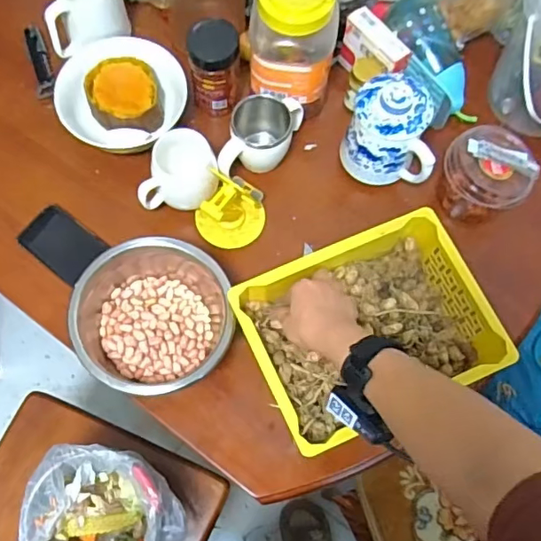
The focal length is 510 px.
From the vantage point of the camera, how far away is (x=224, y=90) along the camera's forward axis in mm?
783

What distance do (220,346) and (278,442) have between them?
14.6 centimetres

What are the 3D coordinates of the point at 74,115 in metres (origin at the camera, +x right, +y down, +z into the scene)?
(-0.284, -0.214, 0.772)

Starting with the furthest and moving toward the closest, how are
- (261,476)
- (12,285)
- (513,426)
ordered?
(12,285) → (261,476) → (513,426)

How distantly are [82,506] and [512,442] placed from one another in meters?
0.651

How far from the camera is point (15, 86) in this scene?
0.815 metres

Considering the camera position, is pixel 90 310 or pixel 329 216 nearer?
pixel 90 310

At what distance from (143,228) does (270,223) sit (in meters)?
0.182

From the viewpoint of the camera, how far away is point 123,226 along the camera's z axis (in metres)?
0.745

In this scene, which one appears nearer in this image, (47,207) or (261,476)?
(261,476)

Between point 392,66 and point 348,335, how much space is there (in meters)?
0.434

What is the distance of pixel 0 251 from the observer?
0.706 metres

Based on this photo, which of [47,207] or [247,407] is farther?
[47,207]

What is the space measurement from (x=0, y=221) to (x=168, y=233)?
0.235 meters

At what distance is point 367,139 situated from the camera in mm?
715

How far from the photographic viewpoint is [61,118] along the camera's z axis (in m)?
0.766

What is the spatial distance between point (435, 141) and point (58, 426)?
812 mm

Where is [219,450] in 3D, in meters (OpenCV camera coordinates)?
(-0.068, 0.236, 0.638)

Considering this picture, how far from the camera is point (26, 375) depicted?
138.4cm

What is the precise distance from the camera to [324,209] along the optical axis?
2.529 ft

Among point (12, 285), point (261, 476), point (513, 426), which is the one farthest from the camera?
point (12, 285)

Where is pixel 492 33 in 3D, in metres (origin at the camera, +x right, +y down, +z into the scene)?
(0.341, -0.356, 0.900)

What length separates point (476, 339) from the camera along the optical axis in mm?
633
